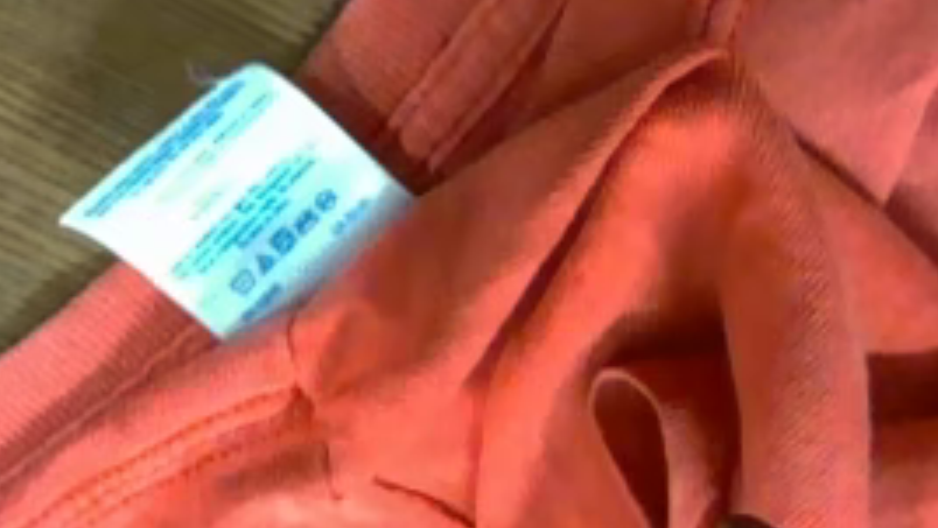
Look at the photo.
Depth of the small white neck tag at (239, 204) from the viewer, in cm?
15.4 cm.
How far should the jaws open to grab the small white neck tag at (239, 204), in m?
0.033 m.
